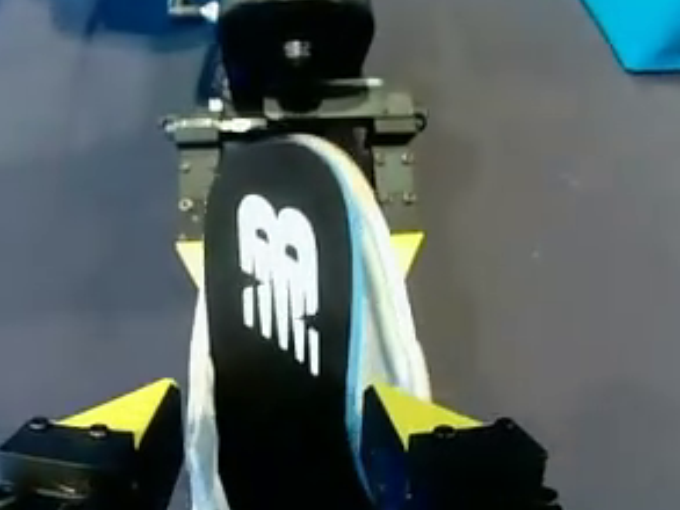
So how far is the spot at pixel (428,202) from the insole at (284,332)?
Answer: ~16.0 centimeters.
So how far is the spot at pixel (525,365) from the spot at pixel (460,188)?
Answer: ~11.4 centimeters.
So how far is the spot at pixel (179,309) from the spot at pixel (437,117)?
Answer: ~20.5 centimeters.
So how far is the spot at pixel (544,341) from the spot at pixel (96,272)?
Answer: ~27.3 centimeters.
Find the distance between the insole at (284,332) and the camera.
Answer: ~16.4 centimeters.
depth from camera for the spot at pixel (544,341)
Answer: ~27.0 centimeters.
